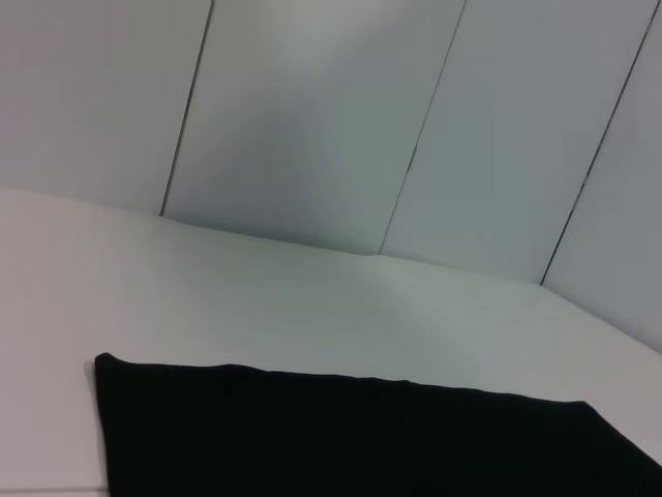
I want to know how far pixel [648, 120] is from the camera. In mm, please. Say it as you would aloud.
One thousand one hundred seventy-seven millimetres
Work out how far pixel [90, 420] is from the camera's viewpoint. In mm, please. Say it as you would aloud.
Four hundred twenty-two millimetres
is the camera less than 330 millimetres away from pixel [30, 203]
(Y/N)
N
